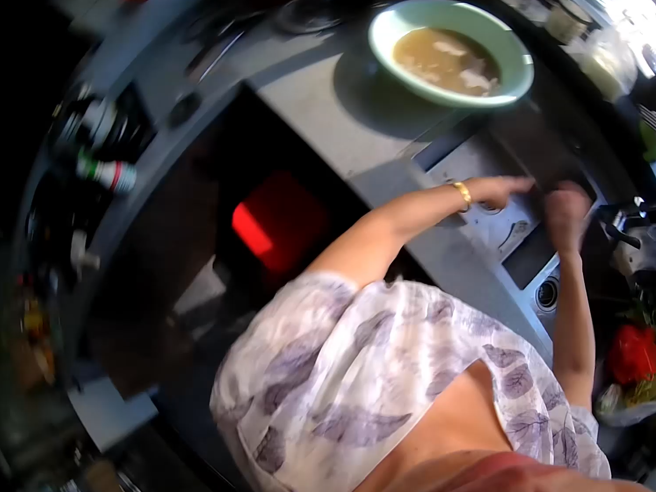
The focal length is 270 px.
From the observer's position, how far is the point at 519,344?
237 mm

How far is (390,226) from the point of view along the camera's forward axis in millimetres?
336

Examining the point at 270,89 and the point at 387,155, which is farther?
the point at 270,89

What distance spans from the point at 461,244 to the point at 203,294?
1381 millimetres

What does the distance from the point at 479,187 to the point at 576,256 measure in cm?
20.6

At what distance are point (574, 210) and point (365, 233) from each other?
0.360m

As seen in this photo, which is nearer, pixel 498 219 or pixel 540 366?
pixel 540 366

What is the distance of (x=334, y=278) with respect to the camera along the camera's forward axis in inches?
9.98

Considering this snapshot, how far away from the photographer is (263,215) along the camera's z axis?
3.344 feet

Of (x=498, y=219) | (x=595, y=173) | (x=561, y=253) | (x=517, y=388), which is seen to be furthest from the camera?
(x=498, y=219)

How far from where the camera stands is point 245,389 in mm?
151

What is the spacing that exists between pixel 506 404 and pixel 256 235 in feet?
2.726

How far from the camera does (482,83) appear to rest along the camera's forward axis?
1.501 ft

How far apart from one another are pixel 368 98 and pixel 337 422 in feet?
2.008

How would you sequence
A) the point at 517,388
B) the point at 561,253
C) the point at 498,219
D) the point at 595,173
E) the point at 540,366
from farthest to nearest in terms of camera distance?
the point at 498,219
the point at 595,173
the point at 561,253
the point at 540,366
the point at 517,388

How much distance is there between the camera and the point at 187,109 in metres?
0.629

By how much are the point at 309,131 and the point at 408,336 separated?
49.4cm

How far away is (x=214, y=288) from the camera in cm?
142.6

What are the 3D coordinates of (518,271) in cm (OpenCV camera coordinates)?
(50.7, 5.9, 59.8)

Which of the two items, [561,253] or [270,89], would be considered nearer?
[561,253]

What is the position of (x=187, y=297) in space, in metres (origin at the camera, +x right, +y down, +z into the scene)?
(-0.837, 0.278, 1.425)

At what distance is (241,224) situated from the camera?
0.904m

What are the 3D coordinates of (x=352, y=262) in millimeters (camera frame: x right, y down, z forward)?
(26, 18, 284)
